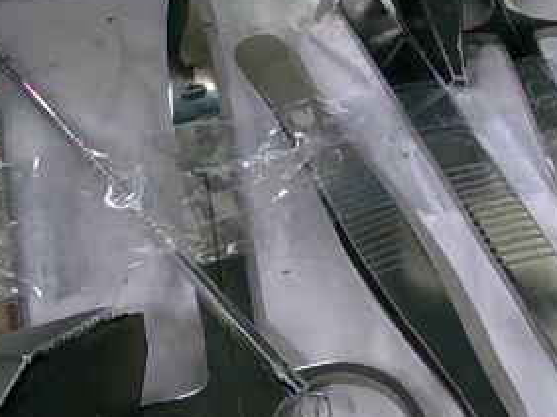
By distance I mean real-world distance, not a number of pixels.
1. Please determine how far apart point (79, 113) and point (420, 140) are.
~6.9 cm
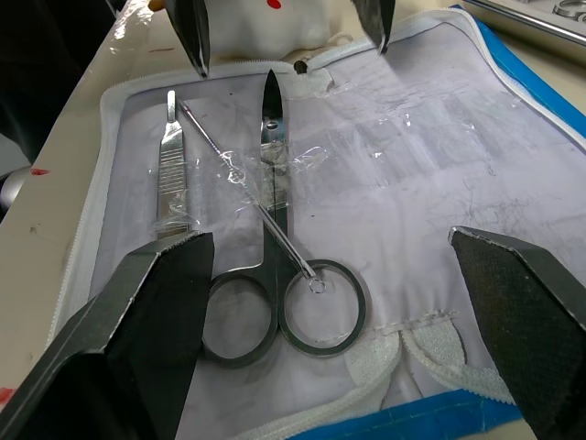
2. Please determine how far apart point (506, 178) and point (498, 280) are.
~5.3 cm
